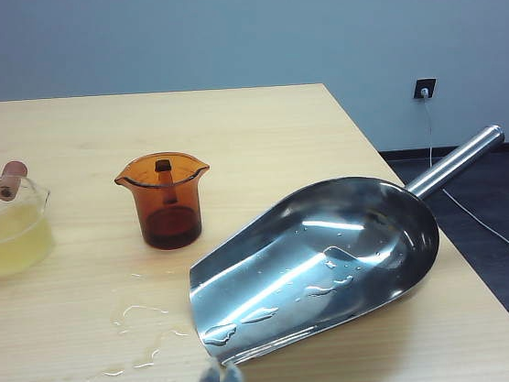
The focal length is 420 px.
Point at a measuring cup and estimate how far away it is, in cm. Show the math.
Position in the image: (169, 212)
Edge pixels: (152, 245), (164, 152)
Apparent size = sqrt((164 - 152)**2 + (245 - 152)**2) = 94 px
Real size ~ 7.8 cm
Distance from the camera = focal length * real size / apparent size = 420 * 7.8 / 94 = 34.9 cm
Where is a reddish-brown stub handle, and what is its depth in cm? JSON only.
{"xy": [15, 169], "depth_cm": 36.3}
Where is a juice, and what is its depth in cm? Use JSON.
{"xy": [9, 238], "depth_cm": 30.6}
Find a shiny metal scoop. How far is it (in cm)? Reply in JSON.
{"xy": [344, 245], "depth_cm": 30.6}
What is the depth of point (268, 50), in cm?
170.9
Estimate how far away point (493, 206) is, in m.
1.743
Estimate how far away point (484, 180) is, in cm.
192.1
